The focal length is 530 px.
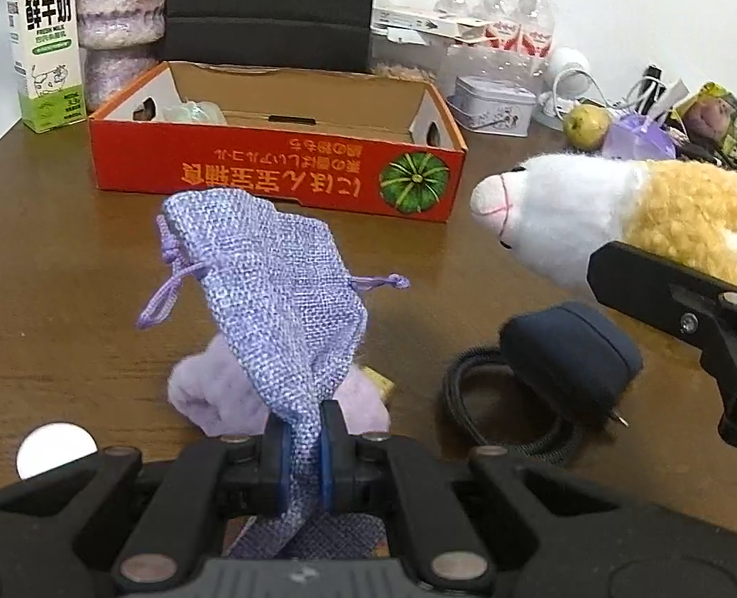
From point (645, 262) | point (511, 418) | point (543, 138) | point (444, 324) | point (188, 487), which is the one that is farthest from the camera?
point (543, 138)

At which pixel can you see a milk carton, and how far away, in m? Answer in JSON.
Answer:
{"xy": [42, 37], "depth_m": 0.470}

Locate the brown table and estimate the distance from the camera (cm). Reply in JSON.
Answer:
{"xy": [11, 307], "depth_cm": 29.8}

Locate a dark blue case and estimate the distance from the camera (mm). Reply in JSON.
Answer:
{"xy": [571, 353], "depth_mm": 243}

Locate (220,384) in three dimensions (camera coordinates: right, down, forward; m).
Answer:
(-0.061, 0.036, 0.213)

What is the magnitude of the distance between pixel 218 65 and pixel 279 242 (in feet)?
1.749

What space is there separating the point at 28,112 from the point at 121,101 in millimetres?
192

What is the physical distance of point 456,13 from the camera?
673 mm

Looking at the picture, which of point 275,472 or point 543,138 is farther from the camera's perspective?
point 543,138

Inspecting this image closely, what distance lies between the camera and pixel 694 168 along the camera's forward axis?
0.128 meters

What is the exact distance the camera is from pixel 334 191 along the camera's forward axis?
440mm

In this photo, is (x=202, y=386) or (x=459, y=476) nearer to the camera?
(x=459, y=476)

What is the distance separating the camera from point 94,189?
1.424 feet

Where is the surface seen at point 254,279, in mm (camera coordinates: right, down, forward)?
(-29, -5, 134)

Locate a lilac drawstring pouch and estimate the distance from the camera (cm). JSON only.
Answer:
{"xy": [270, 282], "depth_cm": 13.8}

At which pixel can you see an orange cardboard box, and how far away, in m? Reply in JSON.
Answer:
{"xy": [280, 165], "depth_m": 0.424}

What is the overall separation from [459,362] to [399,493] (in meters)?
0.225

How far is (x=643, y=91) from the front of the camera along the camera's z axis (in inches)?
32.56

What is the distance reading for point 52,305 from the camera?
0.308 m

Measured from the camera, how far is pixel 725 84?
0.857 m

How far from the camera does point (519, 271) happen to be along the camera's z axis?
16.62 inches

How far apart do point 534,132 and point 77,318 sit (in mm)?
667
